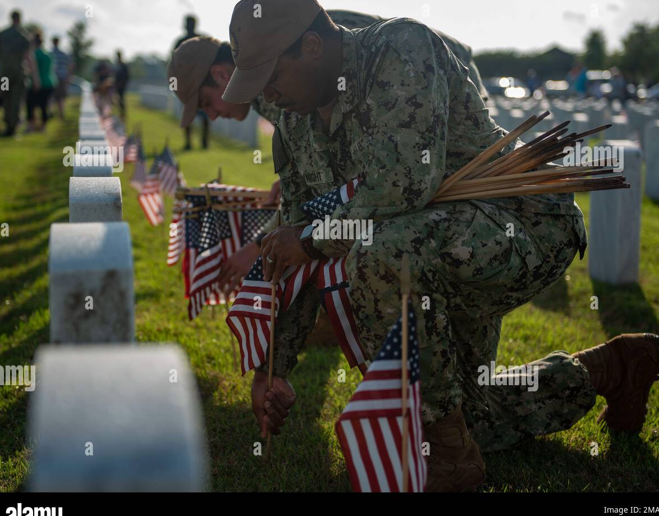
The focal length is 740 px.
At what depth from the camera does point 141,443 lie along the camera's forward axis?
1685mm

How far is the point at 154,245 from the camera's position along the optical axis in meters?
7.97

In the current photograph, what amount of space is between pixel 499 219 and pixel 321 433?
1.43 metres

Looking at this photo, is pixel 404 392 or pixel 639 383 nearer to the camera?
pixel 404 392

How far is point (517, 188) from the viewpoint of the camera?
2977 mm

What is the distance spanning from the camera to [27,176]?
43.8 feet

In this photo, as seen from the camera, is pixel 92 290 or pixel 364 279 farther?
pixel 364 279

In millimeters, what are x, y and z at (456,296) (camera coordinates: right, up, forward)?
(513, -154, 2990)

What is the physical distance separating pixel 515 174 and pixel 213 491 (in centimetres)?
181

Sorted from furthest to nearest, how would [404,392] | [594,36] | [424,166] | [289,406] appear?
[594,36], [289,406], [424,166], [404,392]

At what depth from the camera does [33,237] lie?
8.32m

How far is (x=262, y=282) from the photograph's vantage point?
3455 mm

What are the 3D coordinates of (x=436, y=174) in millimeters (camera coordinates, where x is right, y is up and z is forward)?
(407, 318, 2823)

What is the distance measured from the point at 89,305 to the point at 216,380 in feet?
8.14

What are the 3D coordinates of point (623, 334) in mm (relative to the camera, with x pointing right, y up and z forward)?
(1403, -367, 3528)

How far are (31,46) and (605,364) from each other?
1679 cm

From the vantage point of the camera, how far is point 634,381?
3.48 metres

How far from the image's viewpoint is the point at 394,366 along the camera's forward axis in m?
2.29

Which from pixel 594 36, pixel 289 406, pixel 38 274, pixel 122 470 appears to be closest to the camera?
pixel 122 470

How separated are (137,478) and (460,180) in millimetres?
1880

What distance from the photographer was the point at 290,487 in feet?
10.3

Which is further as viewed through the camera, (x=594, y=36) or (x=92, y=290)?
(x=594, y=36)

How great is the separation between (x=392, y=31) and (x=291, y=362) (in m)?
1.56
